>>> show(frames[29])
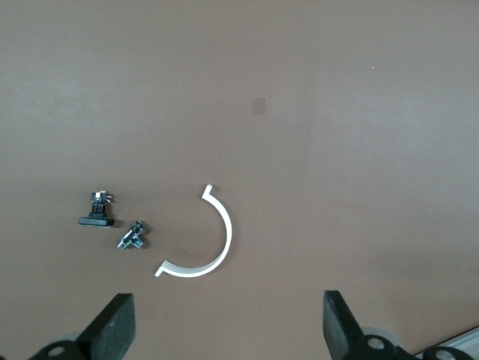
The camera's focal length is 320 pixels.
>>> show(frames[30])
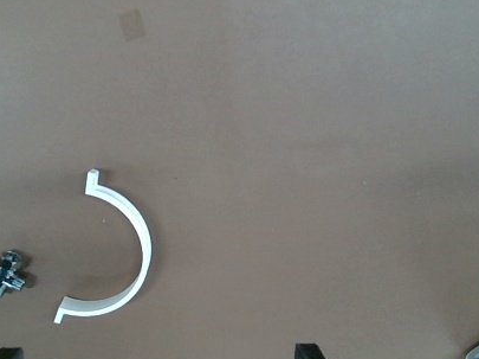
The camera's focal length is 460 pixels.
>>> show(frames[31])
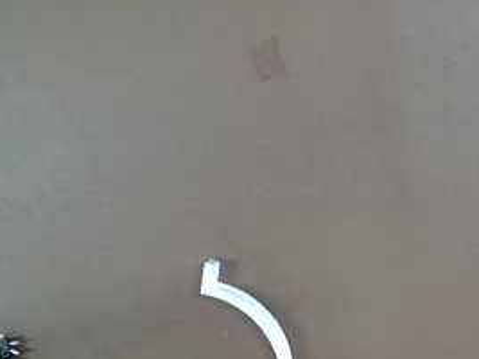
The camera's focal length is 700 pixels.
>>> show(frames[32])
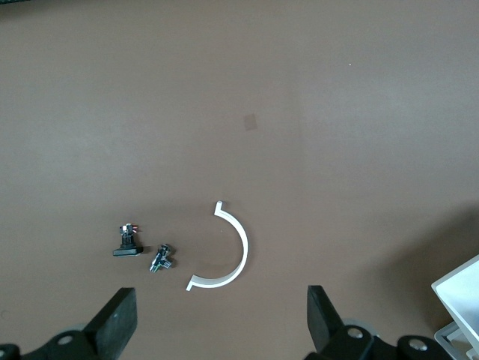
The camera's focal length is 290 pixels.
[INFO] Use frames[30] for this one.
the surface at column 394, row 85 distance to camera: 519 millimeters.
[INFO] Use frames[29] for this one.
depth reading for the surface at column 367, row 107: 562 millimeters.
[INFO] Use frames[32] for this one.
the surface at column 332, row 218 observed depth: 572 millimeters.
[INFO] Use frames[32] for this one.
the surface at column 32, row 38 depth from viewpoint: 569 millimeters.
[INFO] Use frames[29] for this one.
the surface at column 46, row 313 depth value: 628 millimeters.
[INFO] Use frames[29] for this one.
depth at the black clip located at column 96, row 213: 586 millimeters.
